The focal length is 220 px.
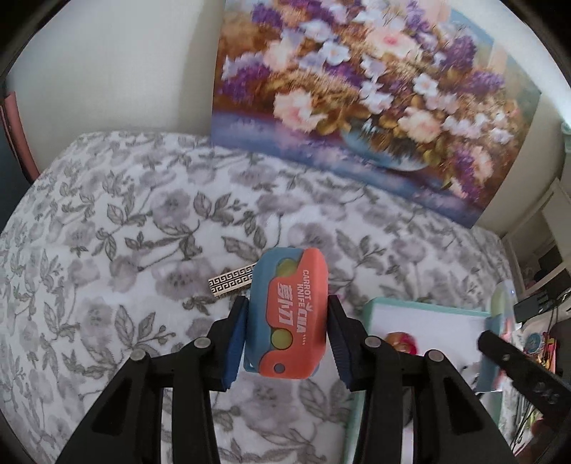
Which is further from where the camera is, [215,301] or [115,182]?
[115,182]

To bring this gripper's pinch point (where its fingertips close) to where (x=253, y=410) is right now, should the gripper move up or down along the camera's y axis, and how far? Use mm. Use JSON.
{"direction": "down", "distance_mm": 128}

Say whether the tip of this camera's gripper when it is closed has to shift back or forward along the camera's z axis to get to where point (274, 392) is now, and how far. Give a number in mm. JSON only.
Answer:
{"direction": "forward", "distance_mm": 52}

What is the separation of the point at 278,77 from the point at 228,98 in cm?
9.5

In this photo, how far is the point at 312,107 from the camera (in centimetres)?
30.0

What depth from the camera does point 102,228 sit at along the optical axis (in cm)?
24.5

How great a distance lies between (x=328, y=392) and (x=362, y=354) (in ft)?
0.528

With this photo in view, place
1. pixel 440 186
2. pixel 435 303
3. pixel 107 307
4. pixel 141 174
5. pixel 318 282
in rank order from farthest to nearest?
pixel 440 186
pixel 141 174
pixel 435 303
pixel 107 307
pixel 318 282

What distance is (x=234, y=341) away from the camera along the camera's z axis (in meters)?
0.085

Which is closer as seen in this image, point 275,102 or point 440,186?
point 275,102

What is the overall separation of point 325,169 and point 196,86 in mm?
323

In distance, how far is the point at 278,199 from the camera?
319 mm

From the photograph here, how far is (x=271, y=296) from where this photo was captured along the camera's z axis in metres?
0.109

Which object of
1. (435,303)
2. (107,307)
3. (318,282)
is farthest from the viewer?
(435,303)

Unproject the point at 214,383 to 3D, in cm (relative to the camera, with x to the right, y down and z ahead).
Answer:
(-2.5, 5.0, 6.4)

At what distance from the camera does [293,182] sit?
0.344 metres

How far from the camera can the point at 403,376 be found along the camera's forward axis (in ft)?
0.205

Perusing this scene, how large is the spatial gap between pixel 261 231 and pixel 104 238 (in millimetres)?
236

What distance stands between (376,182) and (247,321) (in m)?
0.358

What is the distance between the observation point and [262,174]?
34.6 centimetres

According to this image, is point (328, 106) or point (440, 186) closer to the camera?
point (328, 106)

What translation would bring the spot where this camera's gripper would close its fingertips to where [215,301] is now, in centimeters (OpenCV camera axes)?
(-7.5, 2.6, 9.5)

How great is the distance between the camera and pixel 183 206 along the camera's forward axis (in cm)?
28.8

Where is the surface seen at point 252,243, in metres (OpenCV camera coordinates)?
(-0.040, -0.002, 0.272)

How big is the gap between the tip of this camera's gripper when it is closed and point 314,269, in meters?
0.032

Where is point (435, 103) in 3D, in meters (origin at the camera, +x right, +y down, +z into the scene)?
(0.244, -0.229, 0.234)

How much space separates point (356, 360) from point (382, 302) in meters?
0.179
